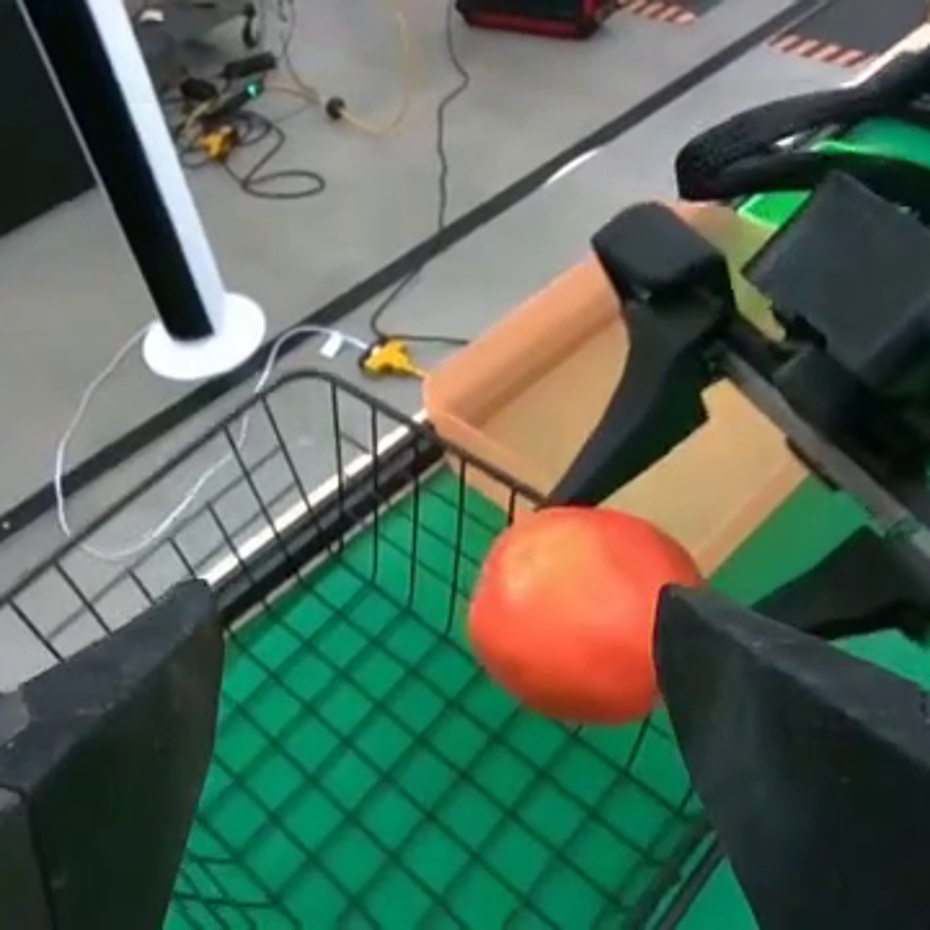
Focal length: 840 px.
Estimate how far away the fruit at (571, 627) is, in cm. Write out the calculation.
Physical span ≈ 6.7 cm
Opposite edges: (542, 711), (612, 513)
Apparent span = √((612 − 542)² + (711 − 513)²) = 210 px
Depth = focal length × physical span ÷ apparent span = 840 × 6.7 ÷ 210 = 26.8 cm
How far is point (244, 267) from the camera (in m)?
2.202
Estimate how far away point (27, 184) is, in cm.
249.8
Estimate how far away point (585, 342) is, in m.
0.581
